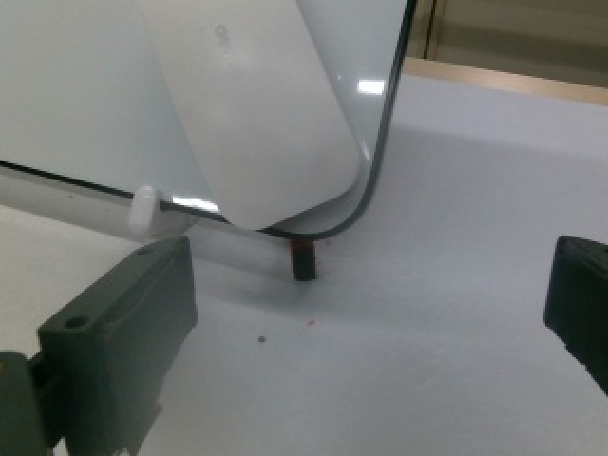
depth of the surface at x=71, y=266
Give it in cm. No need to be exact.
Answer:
roughly 21 centimeters
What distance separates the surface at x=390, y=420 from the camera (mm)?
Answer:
roughly 152 millimeters
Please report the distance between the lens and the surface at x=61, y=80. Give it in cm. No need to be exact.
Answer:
roughly 22 centimeters
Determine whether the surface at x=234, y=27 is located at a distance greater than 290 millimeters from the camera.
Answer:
no
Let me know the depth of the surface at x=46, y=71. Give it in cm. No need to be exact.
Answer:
roughly 22 centimeters
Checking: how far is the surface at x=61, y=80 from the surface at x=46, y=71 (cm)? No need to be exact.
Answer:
roughly 1 centimeter
